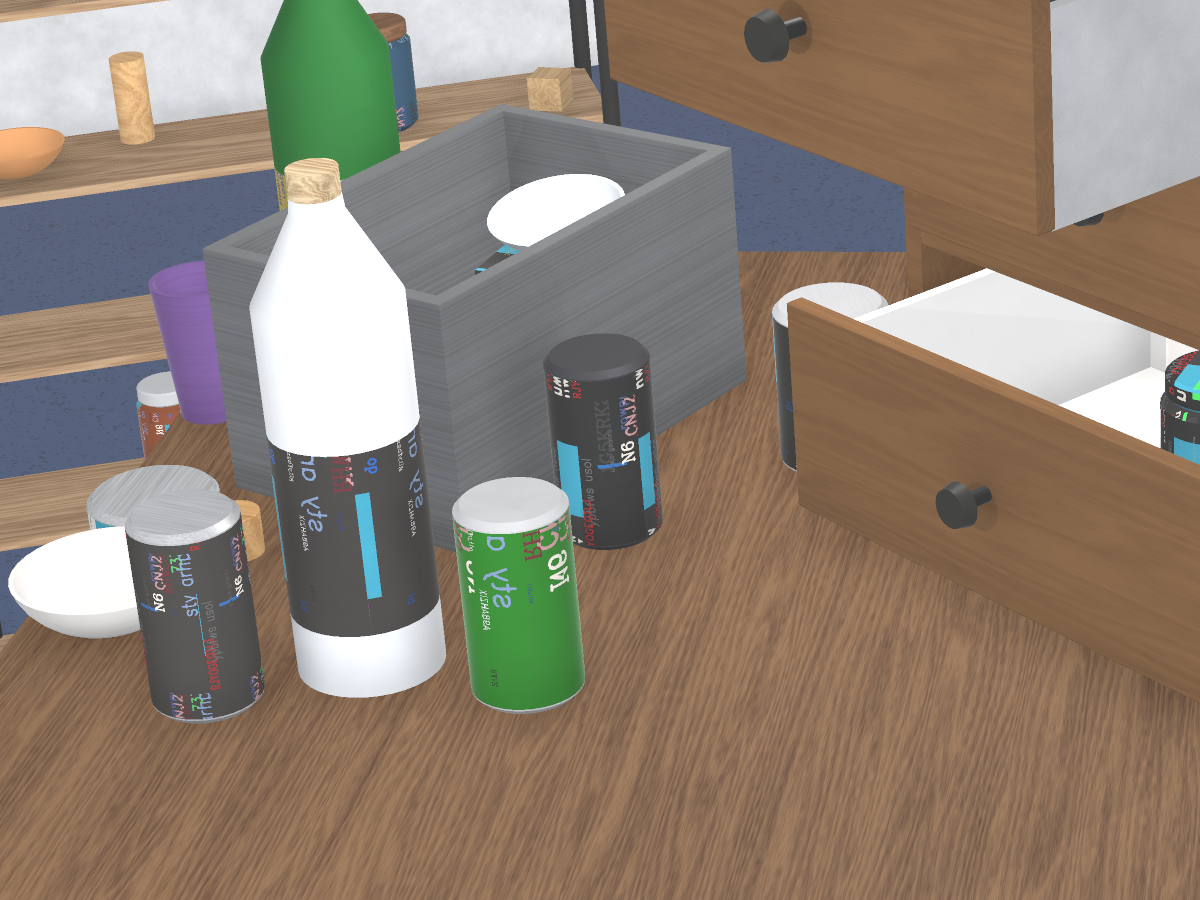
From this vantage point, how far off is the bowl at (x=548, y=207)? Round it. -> Along the camera's viewing axis, the bowl at (x=548, y=207) is 7 feet out.
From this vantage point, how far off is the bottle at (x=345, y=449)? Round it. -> Along the camera's viewing axis, the bottle at (x=345, y=449) is 6 feet out.
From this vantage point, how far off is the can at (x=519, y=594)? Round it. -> Along the camera's viewing axis, the can at (x=519, y=594) is 6 feet out.
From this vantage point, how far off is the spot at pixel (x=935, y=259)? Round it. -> Along the camera's viewing axis, the spot at pixel (x=935, y=259) is 7 feet out.
